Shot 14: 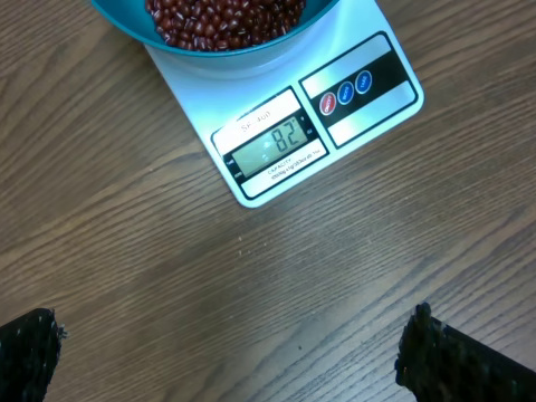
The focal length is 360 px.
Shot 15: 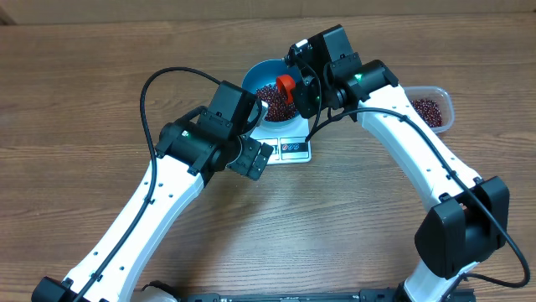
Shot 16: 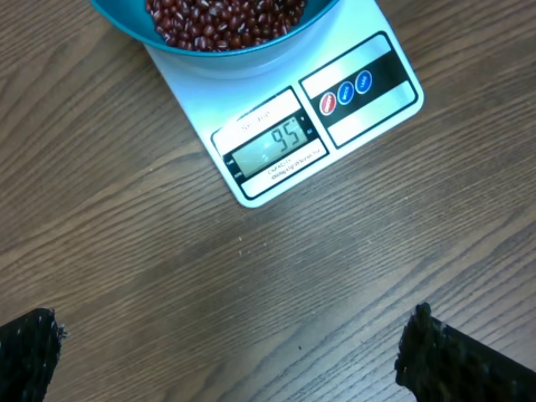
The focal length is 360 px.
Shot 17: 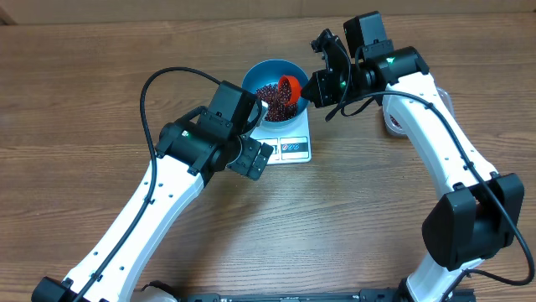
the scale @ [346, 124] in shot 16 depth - 26.2cm
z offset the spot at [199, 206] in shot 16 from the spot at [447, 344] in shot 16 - 19.7cm
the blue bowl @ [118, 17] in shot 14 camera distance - 18.3cm
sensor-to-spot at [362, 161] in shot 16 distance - 28.0cm
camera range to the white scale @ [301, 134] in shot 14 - 26.2cm
